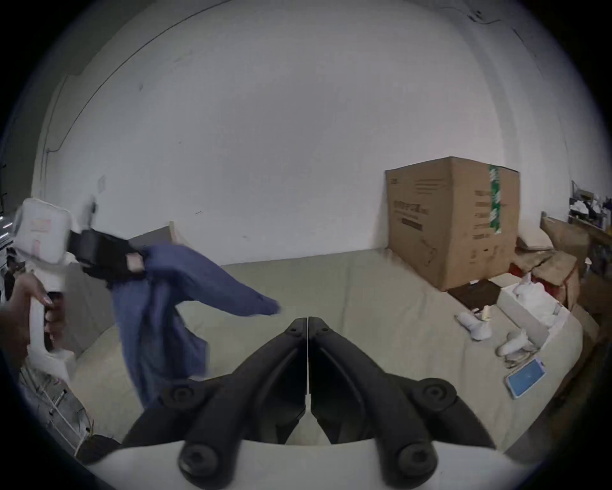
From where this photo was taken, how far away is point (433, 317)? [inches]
17.5 in.

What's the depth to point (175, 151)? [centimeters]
96.8 cm.

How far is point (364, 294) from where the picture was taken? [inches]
25.2 in.

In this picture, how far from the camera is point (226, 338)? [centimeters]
48.3 cm.

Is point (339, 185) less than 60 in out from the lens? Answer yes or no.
Yes.

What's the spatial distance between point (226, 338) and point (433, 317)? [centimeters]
65.2 cm.

